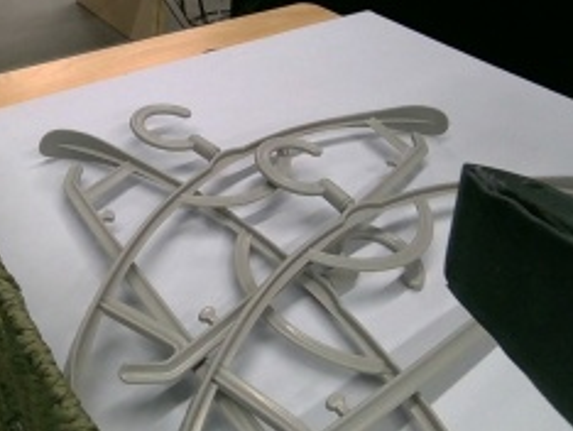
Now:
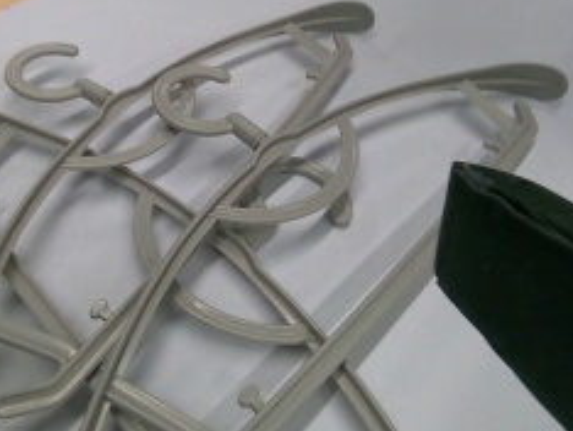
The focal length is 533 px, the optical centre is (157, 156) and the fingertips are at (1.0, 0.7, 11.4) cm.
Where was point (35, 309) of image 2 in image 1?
[152, 309]
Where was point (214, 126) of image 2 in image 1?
[308, 187]
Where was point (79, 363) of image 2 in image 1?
[191, 350]
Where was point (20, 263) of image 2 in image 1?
[140, 272]
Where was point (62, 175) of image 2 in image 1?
[175, 208]
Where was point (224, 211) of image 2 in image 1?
[315, 255]
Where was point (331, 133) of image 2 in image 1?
[408, 211]
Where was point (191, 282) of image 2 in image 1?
[283, 310]
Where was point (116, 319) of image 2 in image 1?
[221, 323]
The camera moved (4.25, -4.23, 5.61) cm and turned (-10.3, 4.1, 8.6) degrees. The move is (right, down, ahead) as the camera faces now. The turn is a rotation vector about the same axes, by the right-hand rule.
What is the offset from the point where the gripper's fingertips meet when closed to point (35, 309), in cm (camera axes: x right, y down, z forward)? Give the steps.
Same point in image 1: (152, 309)
Lens distortion: small
With the camera's turn undone = (152, 309) rotated by (10.3, -4.1, -8.6) degrees = (130, 212)
Disparity in y = 212 - 309 = -97 px
Pixels from centre = 212 - 156 = 56 px
Depth = (focal length · move down - pixels from centre · move ahead) / disparity = (533 · (-4.23) - 56 · 5.61) / (-97) = (-2254.59 - 314.16) / (-97) = -2568.75 / (-97) = 26.5 cm
Right of the camera = (x - centre x) · depth / focal length = (35 - 157) · 26.5 / 533 = -6.1 cm
Down from the camera = (y - centre y) · depth / focal length = (309 - 156) · 26.5 / 533 = 7.6 cm
Offset = (right, down, depth) - fingertips = (-6.1, 7.6, 26.5) - (1.0, 0.7, 11.4) = (-7.1, 6.9, 15.1) cm
Between the fingers? no
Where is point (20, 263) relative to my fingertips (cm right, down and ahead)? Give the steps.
Same point in image 1: (140, 272)
Lens distortion: small
With the camera's turn undone = (140, 272) rotated by (10.3, -4.1, -8.6) degrees = (113, 179)
Disparity in x = 113 - 20 = 93 px
Pixels from centre = 113 - 157 = -44 px
Depth = (focal length · move right - pixels from centre · move ahead) / disparity = (533 · 4.25 - (-44) · 5.61) / 93 = (2265.25 - (-246.84)) / 93 = 2512.09 / 93 = 27.0 cm
Right of the camera = (x - centre x) · depth / focal length = (20 - 157) · 27.0 / 533 = -6.9 cm
Down from the camera = (y - centre y) · depth / focal length = (263 - 156) · 27.0 / 533 = 5.4 cm
Offset = (right, down, depth) - fingertips = (-6.9, 5.4, 27.0) - (1.0, 0.7, 11.4) = (-7.9, 4.7, 15.6) cm
Between the fingers? no
